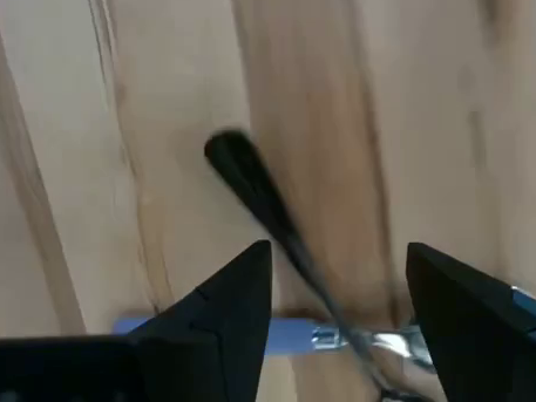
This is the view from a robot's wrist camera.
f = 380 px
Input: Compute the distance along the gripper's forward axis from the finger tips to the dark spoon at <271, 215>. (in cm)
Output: Something like 3.0 centimetres.
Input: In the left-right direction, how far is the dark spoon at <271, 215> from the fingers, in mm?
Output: Best guess: 26 millimetres to the left.
